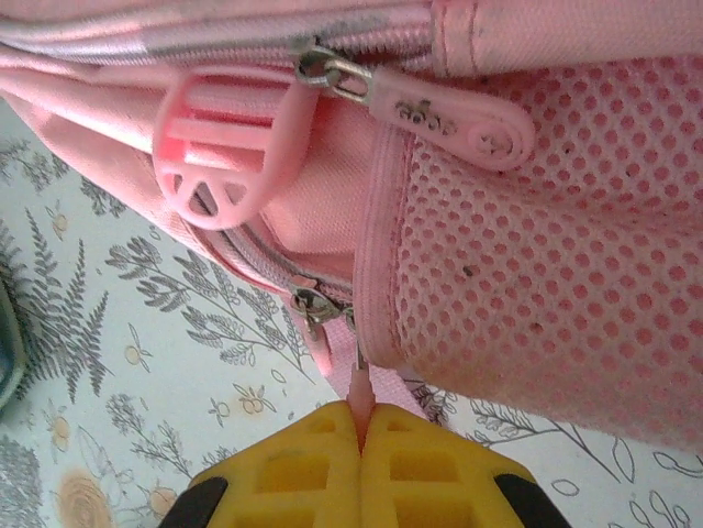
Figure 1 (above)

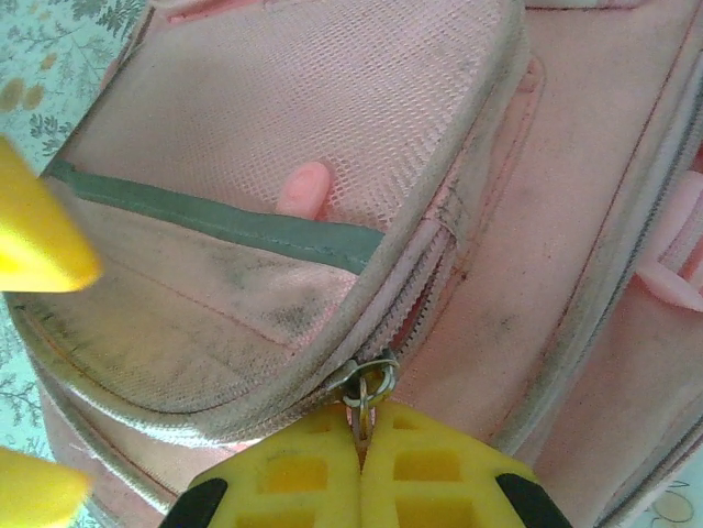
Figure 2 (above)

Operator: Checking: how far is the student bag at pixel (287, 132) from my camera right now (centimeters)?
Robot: approx. 11.9 centimetres
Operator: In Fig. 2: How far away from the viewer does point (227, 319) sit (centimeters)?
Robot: approx. 9.5 centimetres
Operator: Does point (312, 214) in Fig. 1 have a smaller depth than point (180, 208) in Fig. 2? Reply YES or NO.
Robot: YES
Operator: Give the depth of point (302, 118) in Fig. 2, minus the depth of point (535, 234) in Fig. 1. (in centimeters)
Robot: 4.9 centimetres
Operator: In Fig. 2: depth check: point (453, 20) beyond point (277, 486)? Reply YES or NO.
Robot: YES
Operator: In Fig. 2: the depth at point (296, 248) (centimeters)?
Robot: approx. 9.2 centimetres
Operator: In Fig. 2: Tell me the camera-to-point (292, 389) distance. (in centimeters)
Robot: approx. 7.8 centimetres
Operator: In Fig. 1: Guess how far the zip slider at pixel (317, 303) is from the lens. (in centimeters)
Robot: approx. 9.7 centimetres
